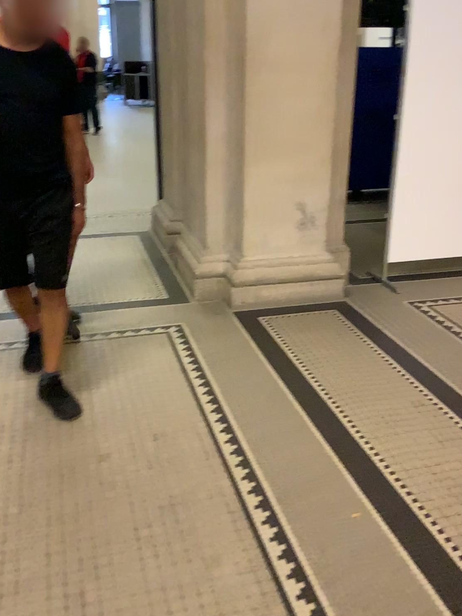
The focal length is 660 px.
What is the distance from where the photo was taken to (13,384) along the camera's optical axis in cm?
298

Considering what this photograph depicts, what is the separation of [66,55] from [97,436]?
1489 mm

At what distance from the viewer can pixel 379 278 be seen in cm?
434

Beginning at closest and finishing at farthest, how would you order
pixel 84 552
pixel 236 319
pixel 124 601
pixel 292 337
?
pixel 124 601 < pixel 84 552 < pixel 292 337 < pixel 236 319

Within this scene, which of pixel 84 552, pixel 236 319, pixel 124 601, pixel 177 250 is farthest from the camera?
pixel 177 250

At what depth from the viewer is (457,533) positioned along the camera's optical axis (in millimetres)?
2057

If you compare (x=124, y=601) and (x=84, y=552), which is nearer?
(x=124, y=601)

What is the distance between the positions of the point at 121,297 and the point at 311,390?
154 centimetres

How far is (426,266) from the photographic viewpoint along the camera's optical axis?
4562 mm

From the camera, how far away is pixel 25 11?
2351 millimetres

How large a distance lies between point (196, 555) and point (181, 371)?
1.21 metres

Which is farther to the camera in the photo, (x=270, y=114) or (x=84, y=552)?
(x=270, y=114)

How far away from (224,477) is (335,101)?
7.74 feet

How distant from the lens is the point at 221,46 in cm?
357

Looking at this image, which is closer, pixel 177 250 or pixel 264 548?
pixel 264 548

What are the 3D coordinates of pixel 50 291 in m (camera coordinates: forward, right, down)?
(2.72, -0.74, -0.07)

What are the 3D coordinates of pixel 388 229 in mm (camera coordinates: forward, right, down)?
(4229, 1017, -508)

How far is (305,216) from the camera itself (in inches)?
156

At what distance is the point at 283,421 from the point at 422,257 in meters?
2.10

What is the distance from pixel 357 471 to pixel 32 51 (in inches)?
77.8

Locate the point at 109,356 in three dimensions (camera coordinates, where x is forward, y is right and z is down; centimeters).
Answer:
(325, -60, 24)

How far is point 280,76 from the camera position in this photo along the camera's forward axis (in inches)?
140

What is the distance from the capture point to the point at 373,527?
2.09 metres
